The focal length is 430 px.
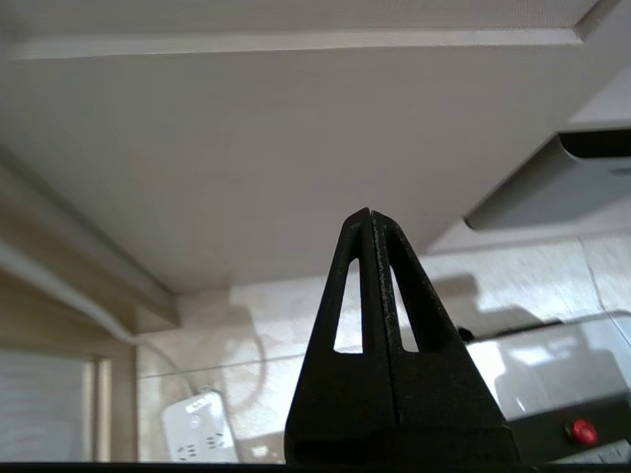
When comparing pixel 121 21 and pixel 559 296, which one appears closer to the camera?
pixel 121 21

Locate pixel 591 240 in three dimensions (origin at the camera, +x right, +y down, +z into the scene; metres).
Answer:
(0.539, 0.007, 0.809)

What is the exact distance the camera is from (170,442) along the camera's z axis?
0.681 metres

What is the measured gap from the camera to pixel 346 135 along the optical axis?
30.4 cm

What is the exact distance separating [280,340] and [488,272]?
0.403 meters

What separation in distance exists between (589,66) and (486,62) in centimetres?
7.1

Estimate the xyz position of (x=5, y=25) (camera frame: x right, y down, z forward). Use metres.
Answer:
(-0.135, -0.092, 0.192)

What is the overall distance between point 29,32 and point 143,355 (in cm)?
64.3

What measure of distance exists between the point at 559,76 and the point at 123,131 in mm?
273

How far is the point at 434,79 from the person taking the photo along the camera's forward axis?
0.839ft

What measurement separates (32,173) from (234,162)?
13.4 centimetres

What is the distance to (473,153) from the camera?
354 mm

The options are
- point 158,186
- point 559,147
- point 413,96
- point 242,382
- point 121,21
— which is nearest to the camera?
point 121,21

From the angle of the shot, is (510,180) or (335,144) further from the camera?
(510,180)

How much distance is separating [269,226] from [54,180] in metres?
0.209

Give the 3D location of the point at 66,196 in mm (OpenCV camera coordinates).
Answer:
(-191, -30, 334)

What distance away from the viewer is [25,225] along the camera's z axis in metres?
0.299

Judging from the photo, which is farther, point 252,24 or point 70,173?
point 70,173

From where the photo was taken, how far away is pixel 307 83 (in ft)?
0.802

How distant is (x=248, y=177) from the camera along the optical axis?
1.139 feet

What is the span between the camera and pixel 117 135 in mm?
266

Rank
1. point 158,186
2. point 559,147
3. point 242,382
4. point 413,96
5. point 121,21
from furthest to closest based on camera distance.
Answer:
point 242,382 > point 559,147 > point 158,186 > point 413,96 > point 121,21

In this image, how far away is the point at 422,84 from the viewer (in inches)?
10.18
